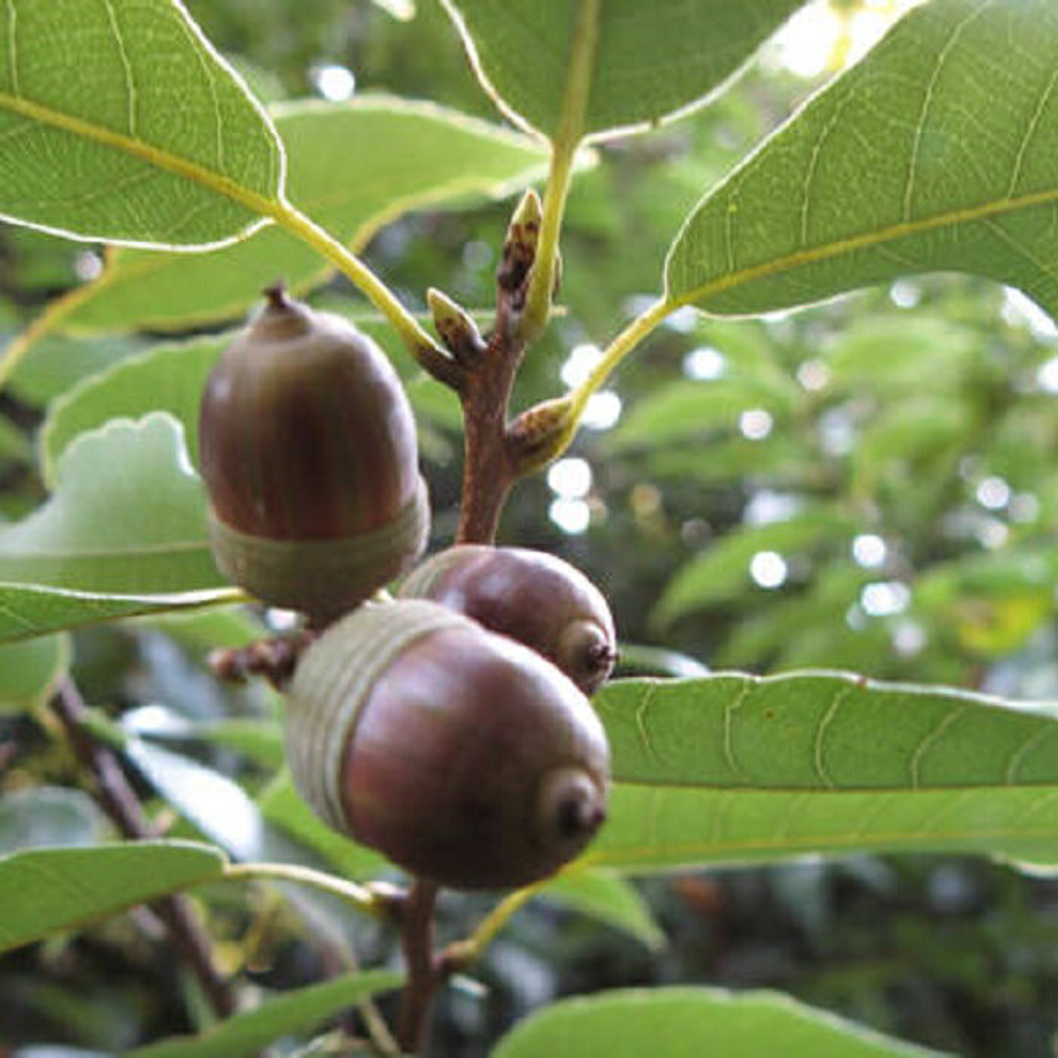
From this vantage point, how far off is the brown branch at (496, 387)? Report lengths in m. 0.163
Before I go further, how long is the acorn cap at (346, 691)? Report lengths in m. 0.014
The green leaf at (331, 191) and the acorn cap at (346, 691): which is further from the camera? green leaf
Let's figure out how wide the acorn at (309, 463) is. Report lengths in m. 0.014
